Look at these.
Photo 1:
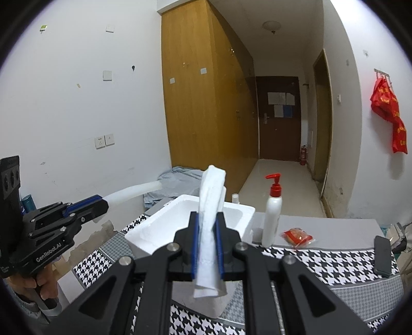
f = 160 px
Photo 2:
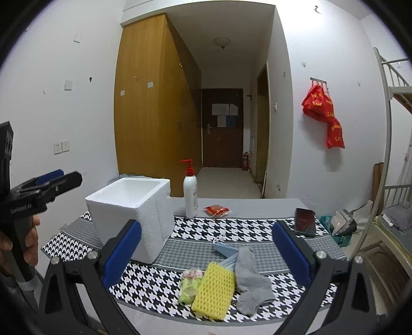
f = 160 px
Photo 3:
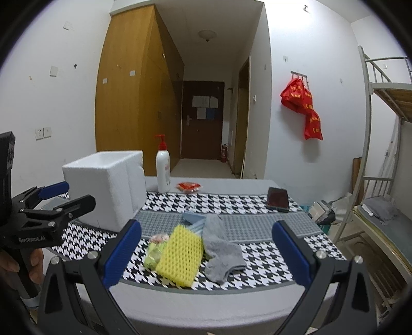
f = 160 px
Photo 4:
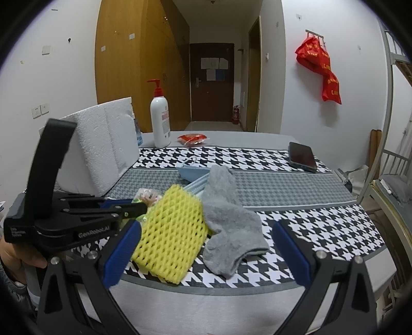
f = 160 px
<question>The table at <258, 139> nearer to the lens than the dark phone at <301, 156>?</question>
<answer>No</answer>
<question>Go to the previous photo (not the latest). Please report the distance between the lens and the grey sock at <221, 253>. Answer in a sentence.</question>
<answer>I'd estimate 270 millimetres.</answer>
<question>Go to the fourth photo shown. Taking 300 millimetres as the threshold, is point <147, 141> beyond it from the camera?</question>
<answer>Yes</answer>
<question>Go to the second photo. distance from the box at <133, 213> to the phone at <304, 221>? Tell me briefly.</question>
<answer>About 510 millimetres apart.</answer>
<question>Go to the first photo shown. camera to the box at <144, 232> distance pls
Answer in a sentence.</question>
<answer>The depth is 252 millimetres.</answer>
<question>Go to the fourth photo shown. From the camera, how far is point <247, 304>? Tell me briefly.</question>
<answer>Looks like 112 millimetres.</answer>
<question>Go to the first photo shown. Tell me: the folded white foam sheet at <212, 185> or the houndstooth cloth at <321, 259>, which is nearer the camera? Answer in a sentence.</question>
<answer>Pretty sure it's the folded white foam sheet.</answer>
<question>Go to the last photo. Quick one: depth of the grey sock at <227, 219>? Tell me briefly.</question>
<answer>About 186 millimetres from the camera.</answer>
